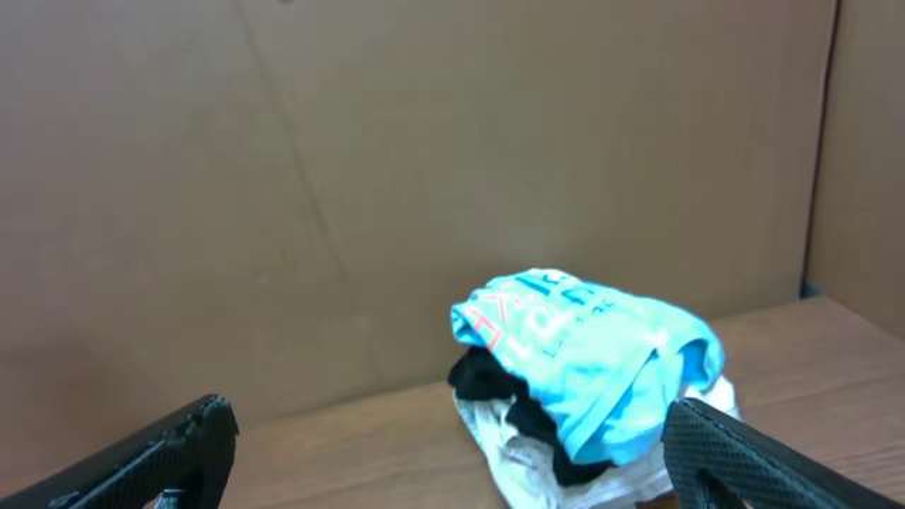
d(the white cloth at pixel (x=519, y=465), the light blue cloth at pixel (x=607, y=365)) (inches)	5
